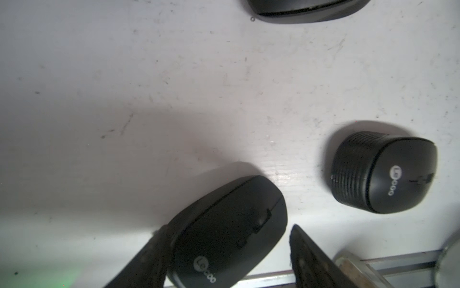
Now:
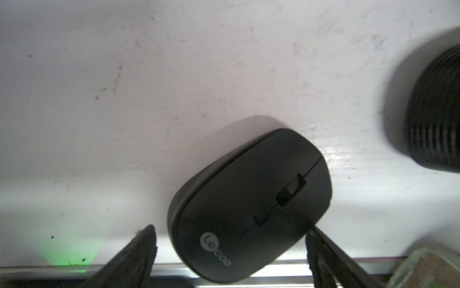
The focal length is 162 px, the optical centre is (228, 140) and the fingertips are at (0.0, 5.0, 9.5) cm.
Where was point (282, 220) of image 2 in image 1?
[255, 243]
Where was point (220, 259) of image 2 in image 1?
[208, 277]
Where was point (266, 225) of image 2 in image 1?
[244, 247]
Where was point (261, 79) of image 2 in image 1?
[245, 137]
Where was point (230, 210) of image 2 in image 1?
[218, 237]
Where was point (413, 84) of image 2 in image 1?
[335, 150]
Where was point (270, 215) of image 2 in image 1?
[248, 240]
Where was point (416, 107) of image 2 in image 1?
[336, 165]
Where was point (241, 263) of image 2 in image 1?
[223, 279]
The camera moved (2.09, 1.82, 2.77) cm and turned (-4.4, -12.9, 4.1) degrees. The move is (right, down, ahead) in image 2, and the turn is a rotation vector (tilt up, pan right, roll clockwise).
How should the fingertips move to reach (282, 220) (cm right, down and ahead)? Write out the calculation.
Same point in image 1: (255, 243)
Lens distortion: small
Without the rotation = (255, 243) rotated by (4.4, 12.9, -4.1) degrees = (300, 229)
Parallax in x = 300 - 282 = 18 px
Pixels from centre = 300 - 228 = 72 px
Depth = (focal length * move right - pixels from centre * move ahead) / parallax = (162 * 2.09 - 72 * 2.77) / 18 = (338.58 - 199.44) / 18 = 139.14 / 18 = 7.7 cm
Right of the camera ≈ 2.6 cm
Down from the camera ≈ 3.6 cm
Offset = (right, down, depth) - fingertips = (2.6, 3.6, 7.7) - (0.0, 5.0, 9.5) = (2.6, -1.4, -1.8) cm
Would the fingertips close on that exact spot? no
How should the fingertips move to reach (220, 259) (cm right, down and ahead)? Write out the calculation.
Same point in image 1: (208, 277)
Lens distortion: small
Without the rotation = (208, 277) rotated by (4.4, 12.9, -4.1) degrees = (254, 257)
Parallax in x = 254 - 220 = 34 px
Pixels from centre = 254 - 228 = 26 px
Depth = (focal length * move right - pixels from centre * move ahead) / parallax = (162 * 2.09 - 26 * 2.77) / 34 = (338.58 - 72.02) / 34 = 266.56 / 34 = 7.8 cm
Right of the camera ≈ -0.4 cm
Down from the camera ≈ 5.4 cm
Offset = (right, down, depth) - fingertips = (-0.4, 5.4, 7.8) - (0.0, 5.0, 9.5) = (-0.4, 0.4, -1.7) cm
Would the fingertips close on that exact spot? yes
